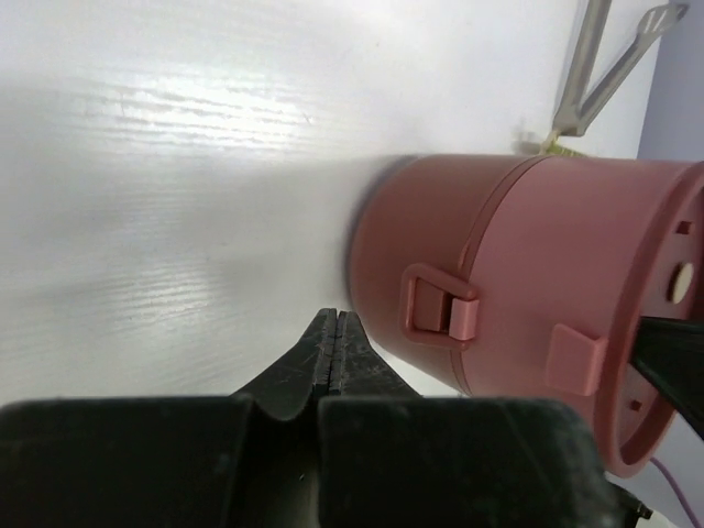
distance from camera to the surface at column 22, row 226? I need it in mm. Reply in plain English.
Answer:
The distance between the lens and the surface at column 22, row 226 is 156 mm.
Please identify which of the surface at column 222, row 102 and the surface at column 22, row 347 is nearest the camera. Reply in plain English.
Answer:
Comparing how far the surface at column 222, row 102 and the surface at column 22, row 347 are from the camera, the nearer is the surface at column 22, row 347.
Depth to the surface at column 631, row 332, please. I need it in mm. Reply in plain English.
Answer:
The camera sees the surface at column 631, row 332 at a depth of 148 mm.
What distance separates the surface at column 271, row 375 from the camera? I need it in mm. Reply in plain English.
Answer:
From where the picture was taken, the surface at column 271, row 375 is about 88 mm away.
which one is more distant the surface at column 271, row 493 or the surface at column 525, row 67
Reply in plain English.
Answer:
As for the surface at column 271, row 493 and the surface at column 525, row 67, the farther away is the surface at column 525, row 67.
